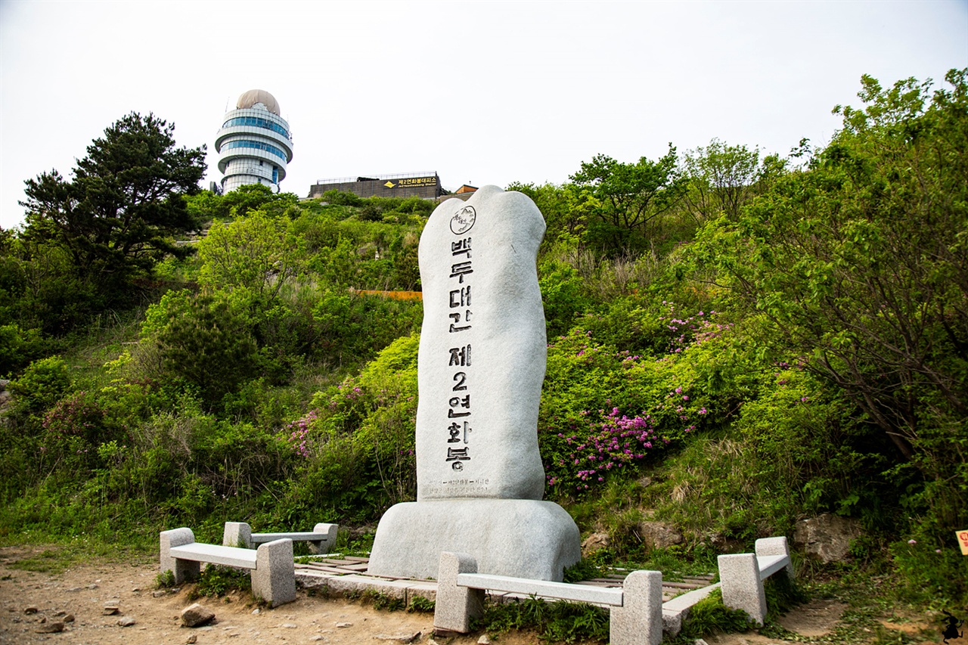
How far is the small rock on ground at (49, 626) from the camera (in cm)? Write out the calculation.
Endpoints: (35, 629), (64, 627)
True size ≈ 18.8 cm
Size in the image = sqrt((64 - 35)^2 + (629 - 627)^2) = 29 px
Focal length ≈ 610 px
Depth = focal length * true size / size in the image = 610 * 18.8 / 29 = 395.4 cm
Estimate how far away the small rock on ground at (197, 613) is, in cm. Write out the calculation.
Endpoints: (180, 615), (215, 615)
True size ≈ 24.1 cm
Size in the image = 215 - 180 = 35 px
Depth = focal length * true size / size in the image = 610 * 24.1 / 35 = 420.0 cm
